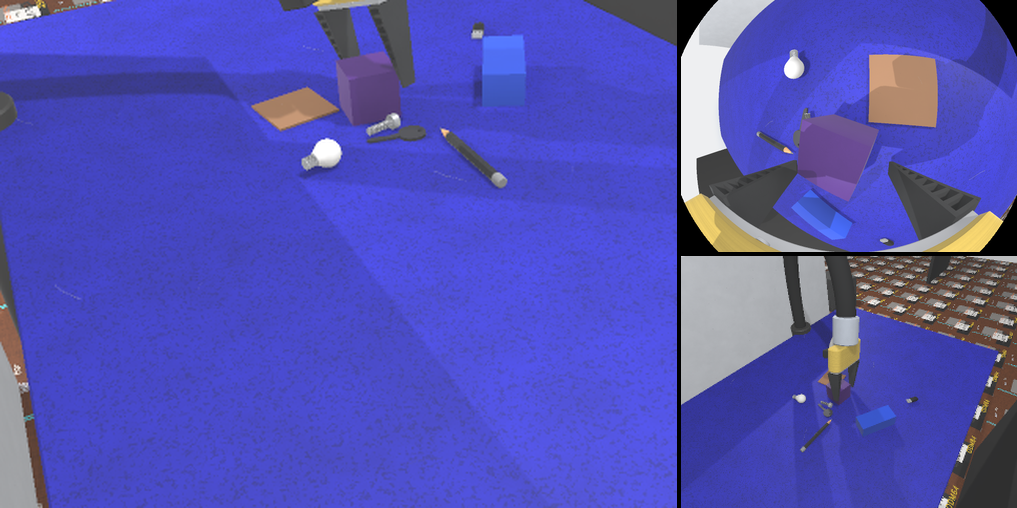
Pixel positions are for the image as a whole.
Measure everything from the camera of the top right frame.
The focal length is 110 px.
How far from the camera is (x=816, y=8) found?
108mm

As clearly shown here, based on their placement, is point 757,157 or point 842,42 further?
point 757,157

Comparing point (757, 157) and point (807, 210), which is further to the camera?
point (757, 157)

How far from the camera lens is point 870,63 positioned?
0.331 feet

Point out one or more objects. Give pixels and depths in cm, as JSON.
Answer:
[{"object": "cube", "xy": [834, 153], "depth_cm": 7.3}, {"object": "USB stick", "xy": [887, 242], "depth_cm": 12.6}, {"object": "tile", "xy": [903, 90], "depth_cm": 9.5}, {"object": "pencil", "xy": [773, 142], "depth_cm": 16.5}, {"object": "key", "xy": [797, 132], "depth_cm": 14.6}, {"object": "block", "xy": [822, 216], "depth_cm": 13.5}]

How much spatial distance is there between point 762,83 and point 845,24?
0.615 feet

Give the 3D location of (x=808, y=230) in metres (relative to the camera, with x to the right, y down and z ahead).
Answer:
(-0.124, 0.319, 0.222)

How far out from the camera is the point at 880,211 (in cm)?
12.8

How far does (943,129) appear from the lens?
0.09 meters

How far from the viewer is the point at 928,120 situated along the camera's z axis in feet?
0.30

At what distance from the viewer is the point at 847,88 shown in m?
0.12

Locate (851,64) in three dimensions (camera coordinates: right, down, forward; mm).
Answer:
(3, -67, 110)

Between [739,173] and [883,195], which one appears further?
[739,173]

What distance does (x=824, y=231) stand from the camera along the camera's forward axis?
129mm

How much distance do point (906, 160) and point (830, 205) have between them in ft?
0.48

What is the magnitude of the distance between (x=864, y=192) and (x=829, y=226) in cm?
8.5

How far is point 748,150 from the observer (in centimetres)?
24.8

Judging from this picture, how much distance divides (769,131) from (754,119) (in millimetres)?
76
